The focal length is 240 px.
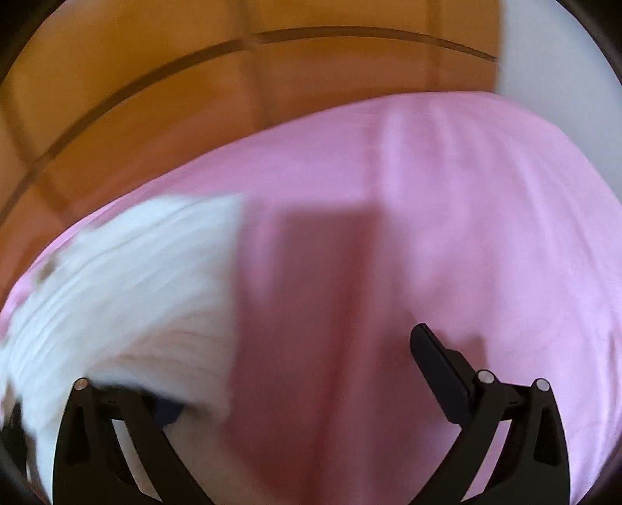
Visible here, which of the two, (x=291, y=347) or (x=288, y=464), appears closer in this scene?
(x=288, y=464)

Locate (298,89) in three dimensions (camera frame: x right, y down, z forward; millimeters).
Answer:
(-16, -246, 279)

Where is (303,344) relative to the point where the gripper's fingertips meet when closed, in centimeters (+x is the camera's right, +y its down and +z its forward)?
(-0.5, 0.6, -1.0)

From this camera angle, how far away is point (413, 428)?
0.276ft

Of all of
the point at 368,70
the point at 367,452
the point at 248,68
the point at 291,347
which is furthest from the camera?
the point at 368,70

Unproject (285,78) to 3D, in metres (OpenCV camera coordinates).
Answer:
(-0.033, -0.253, 0.260)

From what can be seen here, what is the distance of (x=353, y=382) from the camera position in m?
0.102

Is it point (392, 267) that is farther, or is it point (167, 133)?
point (167, 133)

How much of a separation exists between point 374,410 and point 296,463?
45 mm

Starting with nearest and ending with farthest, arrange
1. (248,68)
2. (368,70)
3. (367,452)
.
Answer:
(367,452), (248,68), (368,70)

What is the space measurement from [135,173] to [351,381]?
359mm

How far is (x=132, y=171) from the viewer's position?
254 millimetres

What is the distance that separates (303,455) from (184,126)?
0.358m

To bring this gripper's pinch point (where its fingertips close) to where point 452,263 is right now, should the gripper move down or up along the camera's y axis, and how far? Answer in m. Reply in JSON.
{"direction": "up", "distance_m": 0.036}

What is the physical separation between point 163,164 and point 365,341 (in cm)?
33.5

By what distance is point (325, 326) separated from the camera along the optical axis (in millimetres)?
124

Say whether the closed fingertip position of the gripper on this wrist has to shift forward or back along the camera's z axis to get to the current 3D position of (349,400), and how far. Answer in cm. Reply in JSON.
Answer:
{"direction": "back", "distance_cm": 3.2}

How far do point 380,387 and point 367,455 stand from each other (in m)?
0.035

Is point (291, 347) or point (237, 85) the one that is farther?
point (237, 85)

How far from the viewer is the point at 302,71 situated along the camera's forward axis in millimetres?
259

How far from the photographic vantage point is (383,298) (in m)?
0.128

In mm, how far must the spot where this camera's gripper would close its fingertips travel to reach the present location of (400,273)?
62

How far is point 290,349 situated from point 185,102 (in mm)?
311

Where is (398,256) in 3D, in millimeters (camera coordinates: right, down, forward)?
(56, -3, 144)

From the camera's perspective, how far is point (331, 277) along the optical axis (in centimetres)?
14.3

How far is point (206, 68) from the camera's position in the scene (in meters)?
0.205

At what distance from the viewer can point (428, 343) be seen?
0.292 ft
